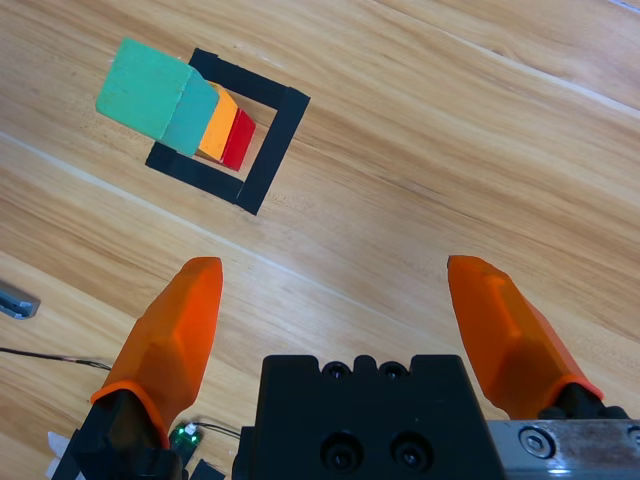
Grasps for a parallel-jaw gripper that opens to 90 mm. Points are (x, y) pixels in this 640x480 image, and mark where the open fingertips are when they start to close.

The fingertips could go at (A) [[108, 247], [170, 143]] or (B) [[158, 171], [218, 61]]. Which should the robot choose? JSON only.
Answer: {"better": "B", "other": "finger_hits_object"}

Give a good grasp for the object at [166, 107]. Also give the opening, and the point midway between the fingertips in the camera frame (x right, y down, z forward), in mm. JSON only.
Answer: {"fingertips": [[141, 162], [185, 48]], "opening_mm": 70, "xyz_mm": [-90, -82, 224]}

